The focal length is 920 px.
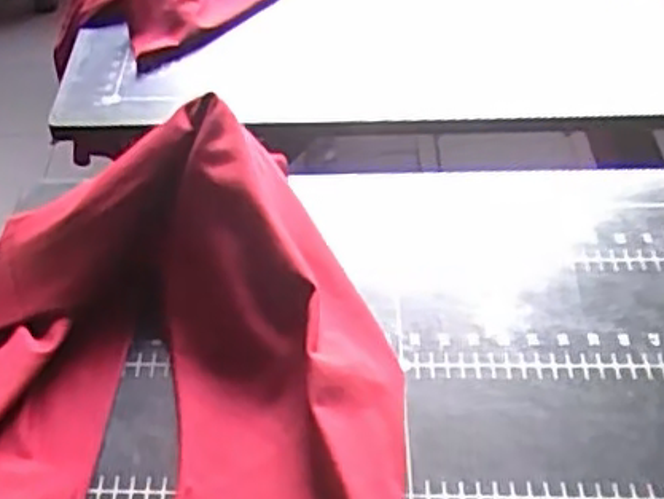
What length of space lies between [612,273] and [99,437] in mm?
389

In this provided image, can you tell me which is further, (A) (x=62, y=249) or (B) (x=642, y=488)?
(A) (x=62, y=249)

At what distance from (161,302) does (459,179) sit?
0.279 metres

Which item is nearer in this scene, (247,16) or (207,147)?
(207,147)

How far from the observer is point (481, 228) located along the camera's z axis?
2.726 feet

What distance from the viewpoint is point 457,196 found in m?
0.800

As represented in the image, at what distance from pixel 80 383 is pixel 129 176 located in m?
0.154

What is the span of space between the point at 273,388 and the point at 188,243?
12.0cm

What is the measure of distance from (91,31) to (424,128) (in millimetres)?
386

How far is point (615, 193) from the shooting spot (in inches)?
31.22

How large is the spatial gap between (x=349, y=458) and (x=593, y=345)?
194mm

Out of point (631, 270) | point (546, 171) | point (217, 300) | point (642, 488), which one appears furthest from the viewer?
point (546, 171)

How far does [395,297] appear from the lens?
906 millimetres

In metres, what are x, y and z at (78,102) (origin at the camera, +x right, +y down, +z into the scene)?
(-0.252, -0.146, 0.901)

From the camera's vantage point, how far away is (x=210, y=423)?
602mm

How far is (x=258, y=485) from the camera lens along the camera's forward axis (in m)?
0.561

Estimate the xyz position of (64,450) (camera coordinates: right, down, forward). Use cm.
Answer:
(-17.2, 12.9, 58.3)

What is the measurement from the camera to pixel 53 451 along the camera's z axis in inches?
22.91

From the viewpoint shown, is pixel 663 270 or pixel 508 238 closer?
pixel 663 270

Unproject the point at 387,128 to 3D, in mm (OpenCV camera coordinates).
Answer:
(50, -111, 851)

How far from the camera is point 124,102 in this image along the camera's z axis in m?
0.859

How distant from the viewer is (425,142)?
0.872 meters

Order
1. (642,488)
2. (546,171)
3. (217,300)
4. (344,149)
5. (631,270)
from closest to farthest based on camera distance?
1. (642,488)
2. (217,300)
3. (631,270)
4. (546,171)
5. (344,149)
